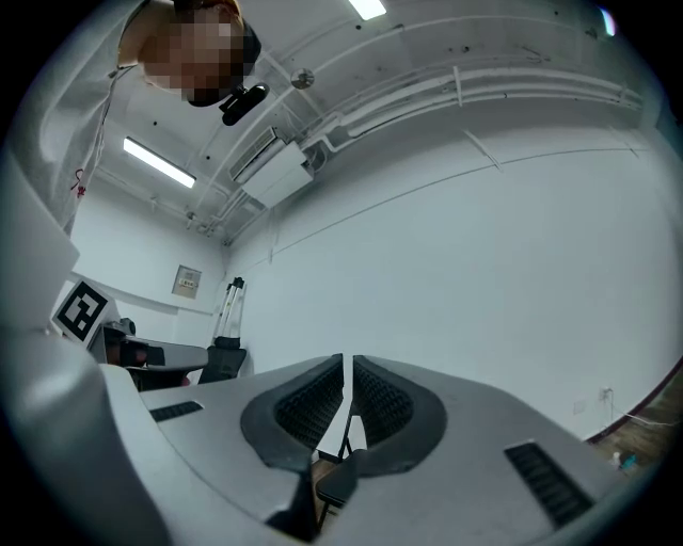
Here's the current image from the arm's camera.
### Along the viewing direction, how far away is the point at (210, 250) in meters? Round it. Just the number.
2.9

### How far away from the viewer does the point at (471, 290) sit in meters? Round it. Just the number.
0.8

### For the log: distance between the point at (369, 164) and the point at (312, 126) in meters? Round it. Just the number.
0.8

### In this photo, does the point at (281, 138) lie less than 2.7 meters from the point the shot was taken from?
yes

### quick q: the point at (312, 126) under 0.72 meters from the cam?
no

### Of the point at (411, 277) and the point at (369, 164), which sits deeper in the scene?
point at (369, 164)

### Please tell me the depth of the point at (286, 175) as seen from the camera. Give it in meters. Round it. Just the number.
1.7

### Tell me how far it is between the point at (286, 175) and the point at (411, 277). Give it in meters. Round it. Just the number.
1.8

